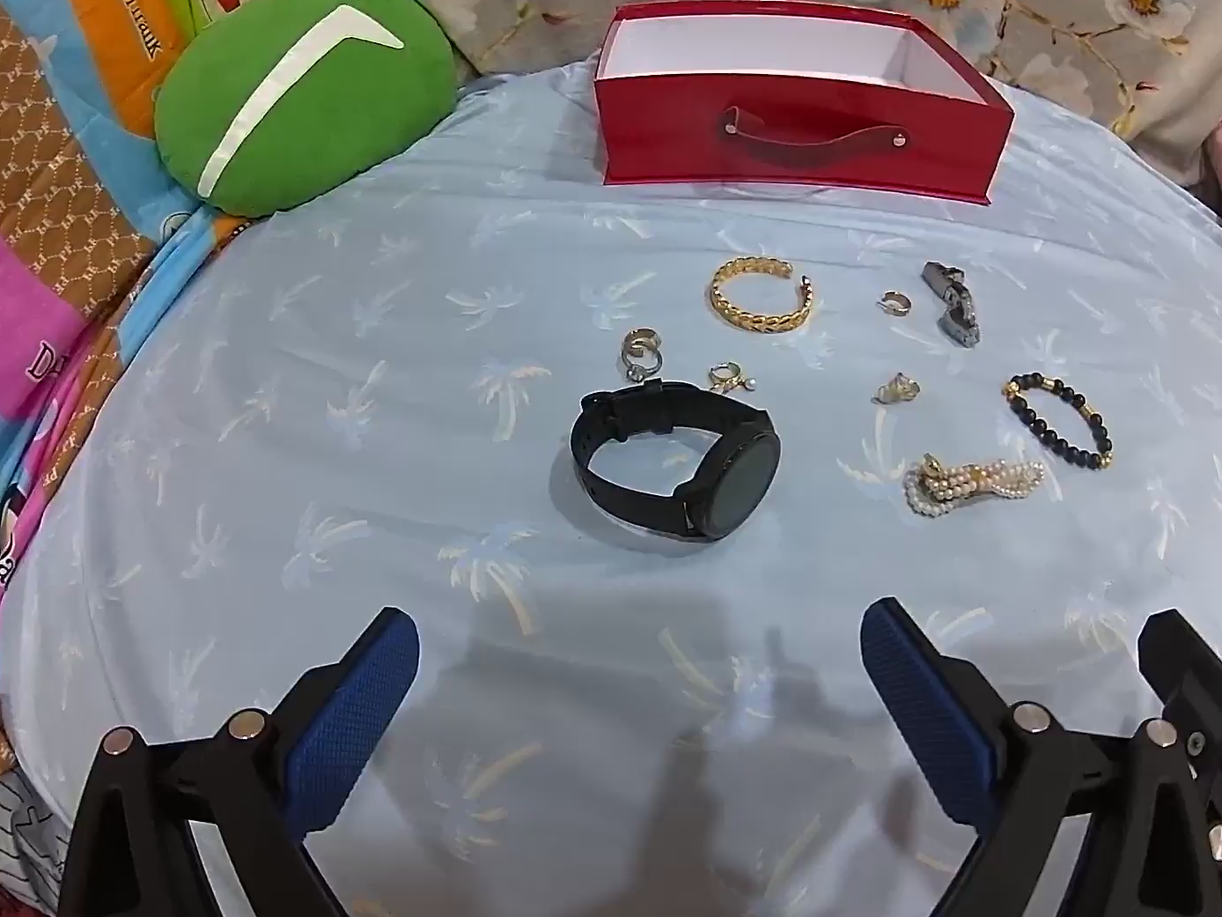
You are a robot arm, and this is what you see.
Question: How wide must the gripper open to fit around the black watch?
Answer: roughly 3.2 inches

Question: How far is the red box from me, looking through this camera?
Answer: roughly 12.4 inches

Question: Which is farther away in this picture, the green cushion or the gold cuff @ <759, 322>?
Answer: the green cushion

